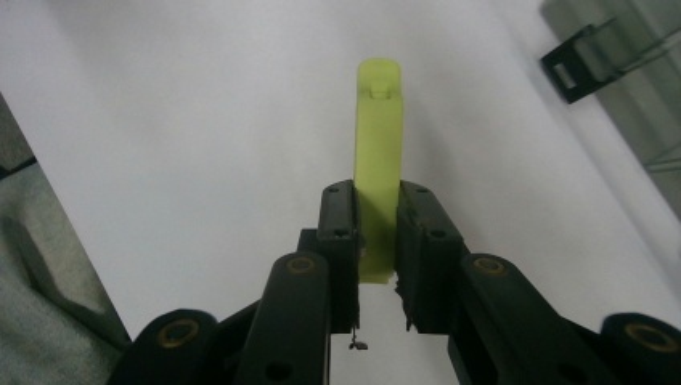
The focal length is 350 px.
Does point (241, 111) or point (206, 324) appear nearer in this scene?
point (206, 324)

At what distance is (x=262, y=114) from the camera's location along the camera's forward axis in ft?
0.585

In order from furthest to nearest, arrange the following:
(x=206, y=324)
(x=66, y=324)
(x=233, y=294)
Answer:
(x=66, y=324), (x=233, y=294), (x=206, y=324)

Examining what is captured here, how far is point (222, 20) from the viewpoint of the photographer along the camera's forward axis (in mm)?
182

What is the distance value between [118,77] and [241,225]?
0.102 metres

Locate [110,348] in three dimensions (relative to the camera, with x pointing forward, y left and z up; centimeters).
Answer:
(24.6, 16.4, -11.2)

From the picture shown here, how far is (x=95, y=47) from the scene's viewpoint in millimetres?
183

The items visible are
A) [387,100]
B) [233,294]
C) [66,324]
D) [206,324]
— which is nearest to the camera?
[206,324]

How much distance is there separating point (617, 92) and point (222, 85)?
0.189m

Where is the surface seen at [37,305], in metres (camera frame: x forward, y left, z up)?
(0.237, 0.207, -0.078)

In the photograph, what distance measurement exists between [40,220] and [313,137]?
0.220 metres

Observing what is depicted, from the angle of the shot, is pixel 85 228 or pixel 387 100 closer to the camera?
pixel 387 100

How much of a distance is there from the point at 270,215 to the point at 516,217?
0.399 ft

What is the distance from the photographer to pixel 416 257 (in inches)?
2.91

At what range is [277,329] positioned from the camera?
5.3 cm

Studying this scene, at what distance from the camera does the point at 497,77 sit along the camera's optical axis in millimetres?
175

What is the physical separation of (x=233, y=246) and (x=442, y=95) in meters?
0.130

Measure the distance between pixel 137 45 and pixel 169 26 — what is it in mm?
20

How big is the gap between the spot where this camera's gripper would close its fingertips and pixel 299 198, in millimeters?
69

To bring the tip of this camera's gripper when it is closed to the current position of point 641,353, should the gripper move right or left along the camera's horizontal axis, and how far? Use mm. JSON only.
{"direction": "right", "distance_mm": 36}

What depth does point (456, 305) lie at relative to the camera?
73 millimetres

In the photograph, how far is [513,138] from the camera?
173 millimetres

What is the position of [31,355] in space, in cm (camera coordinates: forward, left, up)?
(23.3, 20.7, -11.0)

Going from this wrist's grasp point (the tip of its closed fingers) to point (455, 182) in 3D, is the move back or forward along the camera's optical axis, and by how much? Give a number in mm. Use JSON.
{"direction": "forward", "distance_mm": 61}

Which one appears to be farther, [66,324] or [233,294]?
[66,324]

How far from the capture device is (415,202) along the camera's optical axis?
3.36 inches

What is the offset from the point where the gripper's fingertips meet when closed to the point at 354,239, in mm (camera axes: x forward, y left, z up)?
(-40, 6, -3)
